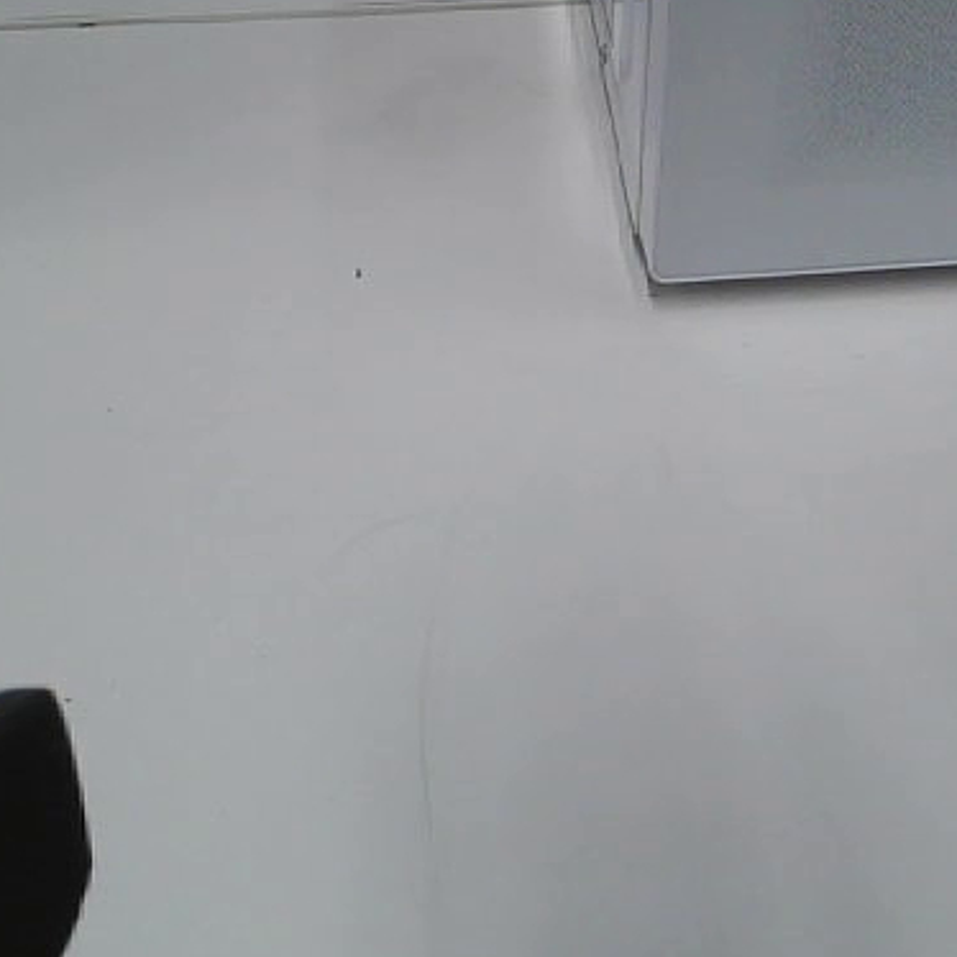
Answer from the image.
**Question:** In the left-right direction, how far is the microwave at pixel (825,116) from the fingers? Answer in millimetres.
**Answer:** Right: 99 mm

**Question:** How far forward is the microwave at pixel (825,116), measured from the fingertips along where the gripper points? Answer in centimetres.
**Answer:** 38.8 cm

